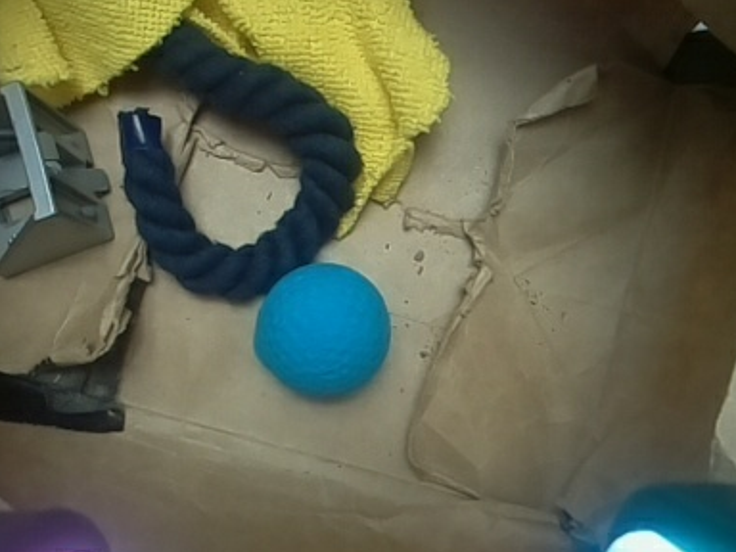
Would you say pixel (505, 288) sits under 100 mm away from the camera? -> nope
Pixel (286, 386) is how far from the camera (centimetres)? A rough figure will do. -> roughly 22 cm
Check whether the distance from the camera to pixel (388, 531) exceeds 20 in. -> nope
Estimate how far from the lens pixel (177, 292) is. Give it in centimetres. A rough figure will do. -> roughly 22 cm
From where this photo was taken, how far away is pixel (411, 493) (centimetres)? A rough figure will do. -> roughly 21 cm
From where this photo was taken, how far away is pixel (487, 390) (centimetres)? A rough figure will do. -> roughly 22 cm
